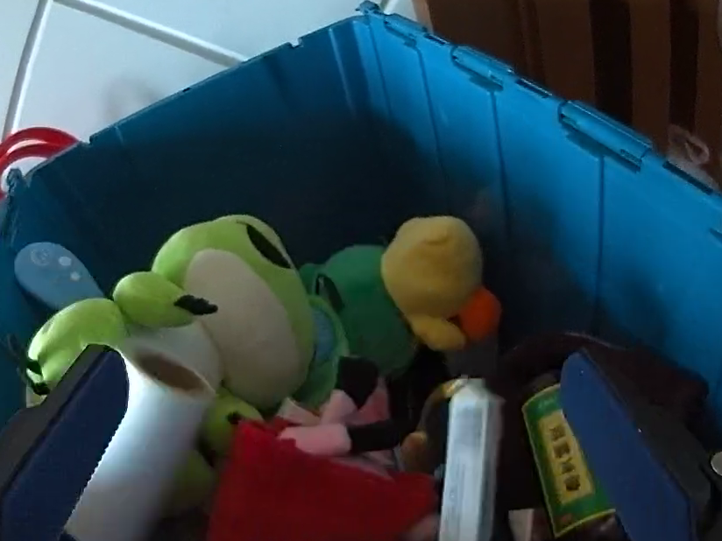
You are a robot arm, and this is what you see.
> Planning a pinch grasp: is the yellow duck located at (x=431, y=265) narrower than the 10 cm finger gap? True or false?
True
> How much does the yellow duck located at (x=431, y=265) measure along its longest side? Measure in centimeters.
Roughly 11.2 cm.
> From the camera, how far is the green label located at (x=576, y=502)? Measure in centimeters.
20.6 cm from the camera.
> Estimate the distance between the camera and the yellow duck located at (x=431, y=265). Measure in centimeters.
Estimated at 40.4 cm.
